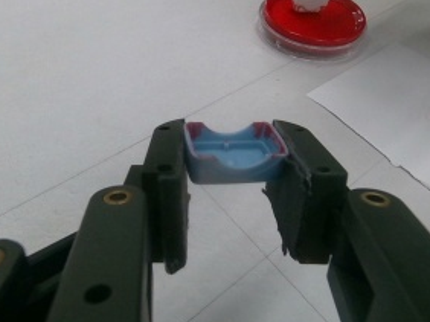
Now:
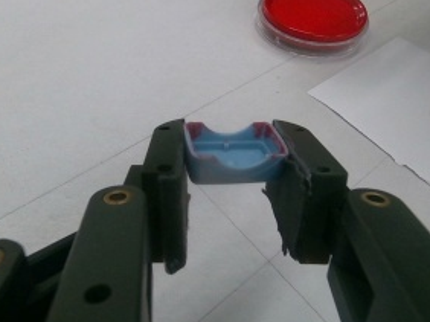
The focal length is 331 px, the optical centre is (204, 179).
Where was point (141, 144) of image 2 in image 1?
[143, 142]
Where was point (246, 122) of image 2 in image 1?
[246, 123]
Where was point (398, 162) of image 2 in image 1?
[394, 163]
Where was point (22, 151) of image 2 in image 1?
[28, 148]
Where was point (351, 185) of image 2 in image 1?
[350, 185]
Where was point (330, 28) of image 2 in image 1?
[329, 32]
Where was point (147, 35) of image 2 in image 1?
[150, 38]
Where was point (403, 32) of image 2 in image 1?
[401, 38]
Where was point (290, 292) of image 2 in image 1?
[287, 286]
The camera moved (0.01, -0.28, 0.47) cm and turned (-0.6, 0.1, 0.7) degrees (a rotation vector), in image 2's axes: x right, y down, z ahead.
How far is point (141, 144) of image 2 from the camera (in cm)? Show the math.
Match in image 1: (143, 142)
Lens distortion: small
With the camera's turn undone = (143, 142) rotated by (0.6, -0.1, -0.7) degrees = (142, 139)
Disparity in y = 139 - 144 = -5 px, too small to triangulate
Depth ≈ 17.6 cm
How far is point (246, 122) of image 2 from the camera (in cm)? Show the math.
Match in image 1: (246, 123)
Lens distortion: small
With the camera's turn undone = (246, 123) rotated by (0.6, -0.1, -0.7) degrees = (245, 119)
Disparity in y = 119 - 122 = -3 px, too small to triangulate
Depth ≈ 18.9 cm
